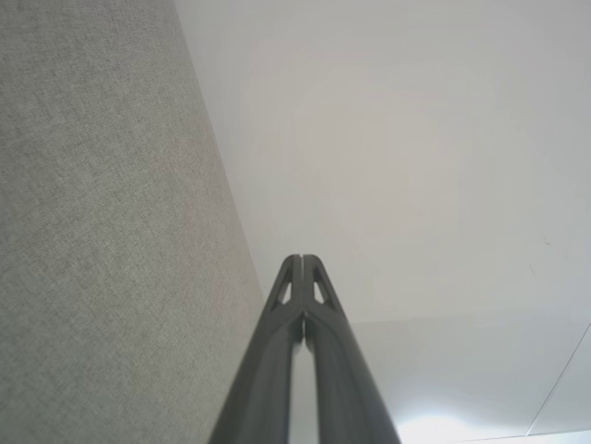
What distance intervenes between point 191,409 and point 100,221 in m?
0.182

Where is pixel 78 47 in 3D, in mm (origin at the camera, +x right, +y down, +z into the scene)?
(-136, -109, 185)

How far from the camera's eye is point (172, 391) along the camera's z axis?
0.793 ft

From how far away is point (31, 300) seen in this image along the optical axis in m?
0.147

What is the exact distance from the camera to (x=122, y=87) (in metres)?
0.223

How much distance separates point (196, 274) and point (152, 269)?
0.066 metres

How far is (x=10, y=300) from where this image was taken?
0.452 feet

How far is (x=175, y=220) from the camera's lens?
271 millimetres

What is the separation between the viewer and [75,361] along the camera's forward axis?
0.166m

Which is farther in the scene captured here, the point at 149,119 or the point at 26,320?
the point at 149,119

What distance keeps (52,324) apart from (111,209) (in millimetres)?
76

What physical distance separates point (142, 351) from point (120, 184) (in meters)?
0.118

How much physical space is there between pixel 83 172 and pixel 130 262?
0.217 feet

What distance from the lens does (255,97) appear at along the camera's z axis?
1.695ft

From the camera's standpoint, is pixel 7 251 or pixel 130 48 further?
pixel 130 48

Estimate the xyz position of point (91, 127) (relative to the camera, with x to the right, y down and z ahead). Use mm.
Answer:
(-129, -59, 191)

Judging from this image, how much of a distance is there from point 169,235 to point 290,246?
0.445 meters

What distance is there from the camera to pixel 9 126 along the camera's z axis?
14.2 cm

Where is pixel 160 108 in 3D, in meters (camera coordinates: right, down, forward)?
(-0.122, -0.103, 0.272)

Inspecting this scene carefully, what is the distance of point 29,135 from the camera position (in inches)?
5.96

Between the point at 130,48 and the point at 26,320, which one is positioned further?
the point at 130,48

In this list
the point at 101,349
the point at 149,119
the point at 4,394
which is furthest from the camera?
the point at 149,119

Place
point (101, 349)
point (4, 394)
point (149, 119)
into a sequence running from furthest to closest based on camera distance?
1. point (149, 119)
2. point (101, 349)
3. point (4, 394)
